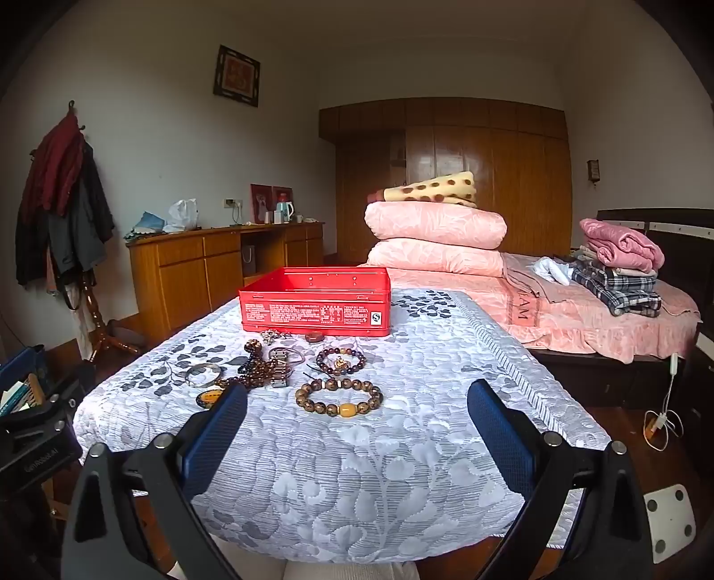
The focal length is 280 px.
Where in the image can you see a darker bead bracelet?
[340,360]

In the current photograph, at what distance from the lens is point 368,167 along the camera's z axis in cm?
402.8

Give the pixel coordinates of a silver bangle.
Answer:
(203, 374)

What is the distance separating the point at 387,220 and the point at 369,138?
3.387 meters

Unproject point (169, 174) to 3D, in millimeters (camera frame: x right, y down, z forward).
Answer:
(-1521, -1052, 1651)

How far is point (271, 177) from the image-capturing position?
2.879 meters

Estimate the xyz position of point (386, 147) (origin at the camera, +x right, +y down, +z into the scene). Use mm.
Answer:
(456, -2470, 3794)

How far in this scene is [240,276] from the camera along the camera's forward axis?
2.054 m

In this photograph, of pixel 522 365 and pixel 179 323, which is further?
pixel 179 323

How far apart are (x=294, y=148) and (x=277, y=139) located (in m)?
0.373

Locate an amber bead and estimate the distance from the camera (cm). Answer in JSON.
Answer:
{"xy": [348, 410], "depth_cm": 23.4}

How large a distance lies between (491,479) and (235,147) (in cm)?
304.0

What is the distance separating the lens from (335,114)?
11.465 feet

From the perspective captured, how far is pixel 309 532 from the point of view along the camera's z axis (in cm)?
13.7

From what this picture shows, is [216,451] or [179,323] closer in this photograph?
[216,451]

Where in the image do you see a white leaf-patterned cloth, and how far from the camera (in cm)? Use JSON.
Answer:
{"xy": [402, 446], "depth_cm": 19.4}

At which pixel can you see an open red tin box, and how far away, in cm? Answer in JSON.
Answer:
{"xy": [315, 304], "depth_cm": 40.8}

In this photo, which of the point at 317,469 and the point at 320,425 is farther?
the point at 320,425

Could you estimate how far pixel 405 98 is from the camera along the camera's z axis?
10.034 ft

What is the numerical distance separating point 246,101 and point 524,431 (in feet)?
10.949

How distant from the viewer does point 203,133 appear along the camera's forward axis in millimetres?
1845

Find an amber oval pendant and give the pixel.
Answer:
(210, 396)

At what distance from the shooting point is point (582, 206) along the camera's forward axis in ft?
7.600
